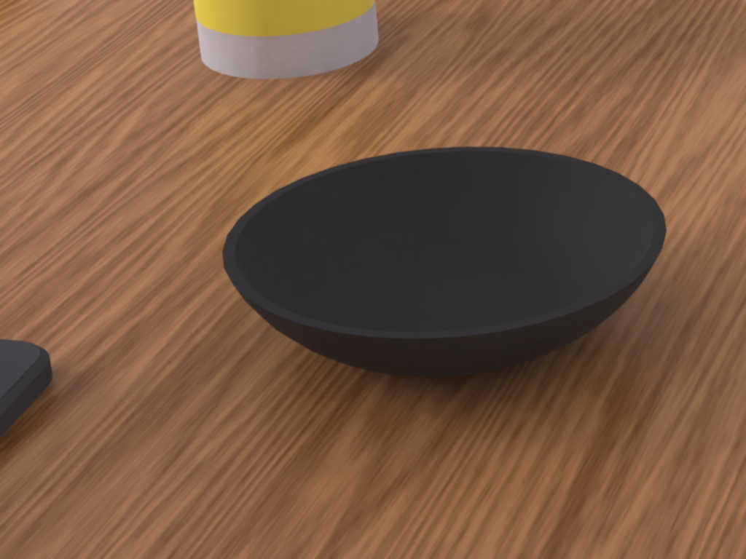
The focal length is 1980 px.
the surface at <442, 180> rearward offset from the surface at <465, 355>: 86 mm
the surface at <280, 518> distance to camera: 419 mm
the bowl near <445, 257> depth estimate: 516 mm
camera depth of the surface at <439, 354>: 437 mm
